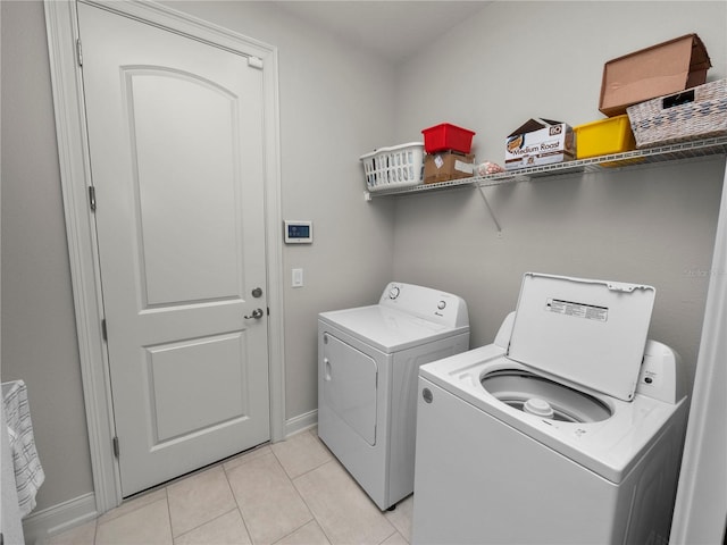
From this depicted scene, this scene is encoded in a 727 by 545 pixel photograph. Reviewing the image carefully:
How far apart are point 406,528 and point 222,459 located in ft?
3.78

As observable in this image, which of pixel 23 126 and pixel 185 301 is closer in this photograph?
pixel 23 126

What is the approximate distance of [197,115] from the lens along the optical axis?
1678 millimetres

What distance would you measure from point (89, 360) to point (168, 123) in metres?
1.21

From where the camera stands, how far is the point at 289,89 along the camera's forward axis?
6.40 feet

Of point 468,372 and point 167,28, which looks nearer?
point 468,372

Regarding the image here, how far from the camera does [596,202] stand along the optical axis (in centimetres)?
144

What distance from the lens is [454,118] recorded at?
2010mm

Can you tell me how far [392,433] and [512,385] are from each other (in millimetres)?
614

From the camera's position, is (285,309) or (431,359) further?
(285,309)

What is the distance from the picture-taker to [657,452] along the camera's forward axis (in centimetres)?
93

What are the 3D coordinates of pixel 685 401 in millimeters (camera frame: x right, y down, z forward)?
(1105, 442, 1100)

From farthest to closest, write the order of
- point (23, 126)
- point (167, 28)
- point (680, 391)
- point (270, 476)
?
1. point (270, 476)
2. point (167, 28)
3. point (23, 126)
4. point (680, 391)

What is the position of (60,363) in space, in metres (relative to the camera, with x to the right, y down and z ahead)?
(-1.37, 0.41, 1.45)

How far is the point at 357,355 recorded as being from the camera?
67.1 inches

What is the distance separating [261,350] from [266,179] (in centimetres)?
105

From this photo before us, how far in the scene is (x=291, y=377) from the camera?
219 cm

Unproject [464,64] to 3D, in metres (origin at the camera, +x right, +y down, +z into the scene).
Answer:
(0.61, -1.26, 1.94)

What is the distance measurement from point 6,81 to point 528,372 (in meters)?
2.44

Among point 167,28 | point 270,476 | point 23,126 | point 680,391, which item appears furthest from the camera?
point 270,476

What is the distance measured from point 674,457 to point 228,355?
2.03 meters

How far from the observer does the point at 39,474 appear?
3.97 ft

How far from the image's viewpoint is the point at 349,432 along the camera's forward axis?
1835 mm
